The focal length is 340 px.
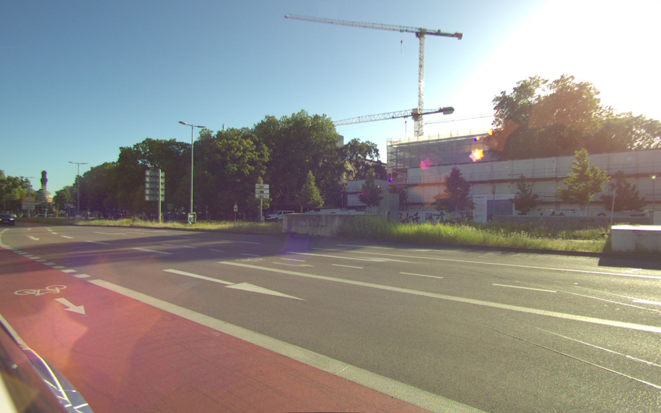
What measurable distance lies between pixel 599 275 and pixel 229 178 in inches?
2305

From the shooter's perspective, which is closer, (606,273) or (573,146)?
(606,273)

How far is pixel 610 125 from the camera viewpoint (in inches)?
1761

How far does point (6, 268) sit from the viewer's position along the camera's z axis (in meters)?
9.40

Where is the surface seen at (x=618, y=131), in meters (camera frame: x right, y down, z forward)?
(39.62, -9.64, 46.40)

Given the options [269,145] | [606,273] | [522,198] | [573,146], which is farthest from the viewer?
[269,145]

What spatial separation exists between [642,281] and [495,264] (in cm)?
285

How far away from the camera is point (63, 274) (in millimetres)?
8294

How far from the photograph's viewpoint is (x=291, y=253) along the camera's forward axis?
1151 centimetres

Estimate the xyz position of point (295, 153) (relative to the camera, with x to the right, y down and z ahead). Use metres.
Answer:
(-6.49, -11.00, 74.55)

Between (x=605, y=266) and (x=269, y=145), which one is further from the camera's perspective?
(x=269, y=145)

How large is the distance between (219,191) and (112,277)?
62.3 meters

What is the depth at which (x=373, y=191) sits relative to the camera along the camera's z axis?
1383 inches

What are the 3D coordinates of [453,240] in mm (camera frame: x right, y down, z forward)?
(4800, 1265, 12820)

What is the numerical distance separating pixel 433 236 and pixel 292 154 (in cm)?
6353

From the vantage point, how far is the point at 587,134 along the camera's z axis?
50477 mm

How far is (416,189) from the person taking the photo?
5336cm

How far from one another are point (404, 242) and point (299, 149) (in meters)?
65.6

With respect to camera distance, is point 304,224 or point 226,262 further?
point 304,224

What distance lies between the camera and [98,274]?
8.36 m

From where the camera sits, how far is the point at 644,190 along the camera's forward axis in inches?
1456

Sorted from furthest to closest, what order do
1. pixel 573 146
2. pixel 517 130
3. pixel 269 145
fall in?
pixel 269 145 > pixel 517 130 > pixel 573 146

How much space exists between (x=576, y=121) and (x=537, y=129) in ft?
16.6
